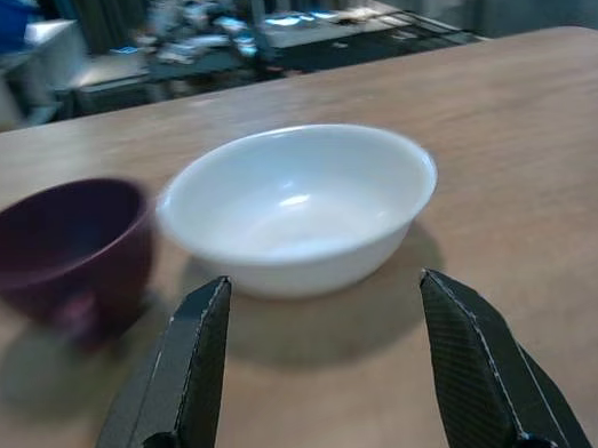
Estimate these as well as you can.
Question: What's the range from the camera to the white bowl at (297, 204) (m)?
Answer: I'd say 0.321 meters.

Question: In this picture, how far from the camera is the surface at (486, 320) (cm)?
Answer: The camera is 8.0 centimeters from the surface at (486, 320).

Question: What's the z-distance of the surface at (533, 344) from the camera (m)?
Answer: Around 0.211 meters.

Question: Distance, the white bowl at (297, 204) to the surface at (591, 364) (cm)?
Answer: Best guess: 18.6 centimeters.

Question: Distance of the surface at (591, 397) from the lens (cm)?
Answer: That's 18.6 centimeters.

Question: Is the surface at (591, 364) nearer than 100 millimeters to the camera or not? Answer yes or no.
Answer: no

